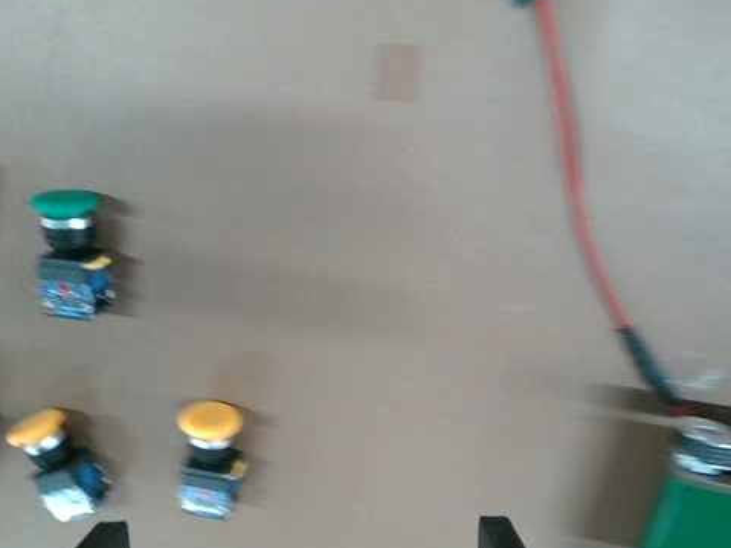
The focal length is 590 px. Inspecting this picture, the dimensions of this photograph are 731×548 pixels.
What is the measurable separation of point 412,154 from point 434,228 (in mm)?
44

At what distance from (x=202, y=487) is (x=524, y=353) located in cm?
23.4

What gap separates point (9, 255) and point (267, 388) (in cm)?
19.9

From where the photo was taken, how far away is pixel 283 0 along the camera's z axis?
1.085 ft

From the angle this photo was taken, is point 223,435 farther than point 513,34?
Yes

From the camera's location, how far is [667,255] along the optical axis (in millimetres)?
343

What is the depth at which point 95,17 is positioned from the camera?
0.345 meters

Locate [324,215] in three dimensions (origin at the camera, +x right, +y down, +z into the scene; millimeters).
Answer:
(-25, -35, 361)

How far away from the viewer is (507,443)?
38.8 centimetres

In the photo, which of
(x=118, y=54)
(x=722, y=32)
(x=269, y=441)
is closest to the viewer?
(x=722, y=32)

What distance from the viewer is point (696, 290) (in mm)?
346

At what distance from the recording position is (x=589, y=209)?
341 millimetres

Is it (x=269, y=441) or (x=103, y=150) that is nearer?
(x=103, y=150)

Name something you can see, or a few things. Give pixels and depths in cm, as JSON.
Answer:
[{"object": "green-capped button", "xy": [70, 241], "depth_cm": 36.1}]

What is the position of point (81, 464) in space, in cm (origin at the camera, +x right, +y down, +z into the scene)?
(-21.0, 14.1, 42.0)

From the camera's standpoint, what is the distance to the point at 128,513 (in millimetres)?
446

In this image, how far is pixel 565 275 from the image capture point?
0.354 m

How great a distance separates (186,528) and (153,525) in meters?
0.028
